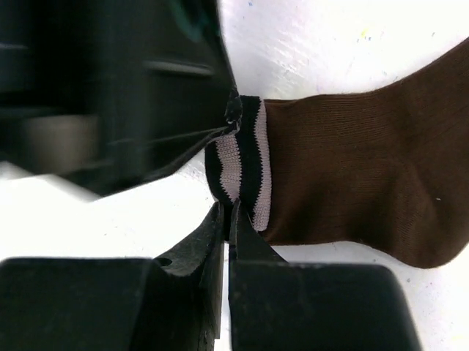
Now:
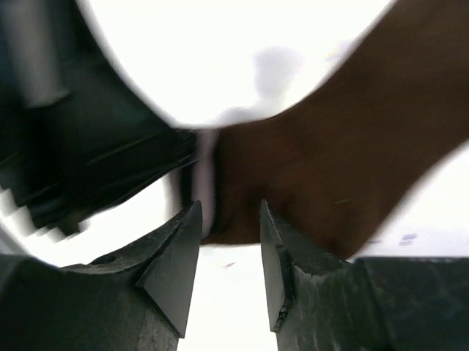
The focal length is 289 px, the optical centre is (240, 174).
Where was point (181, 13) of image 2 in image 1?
out of view
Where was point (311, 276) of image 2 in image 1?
on the gripper
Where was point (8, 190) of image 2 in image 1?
moved
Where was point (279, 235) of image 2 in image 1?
on the gripper
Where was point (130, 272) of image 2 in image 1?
on the gripper
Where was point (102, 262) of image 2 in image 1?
on the gripper
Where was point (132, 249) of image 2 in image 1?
on the gripper
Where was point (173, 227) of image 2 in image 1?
on the gripper
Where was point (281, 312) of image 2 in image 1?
on the gripper
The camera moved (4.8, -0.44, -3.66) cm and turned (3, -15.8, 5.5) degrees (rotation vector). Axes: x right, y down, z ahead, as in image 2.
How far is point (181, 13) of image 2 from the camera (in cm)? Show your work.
Match in image 1: out of view, so can't triangulate
Depth by eye ≈ 21.4 cm
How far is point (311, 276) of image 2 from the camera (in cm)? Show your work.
Match in image 1: it moves with the camera, so can't triangulate
Depth by eye ≈ 4.4 cm
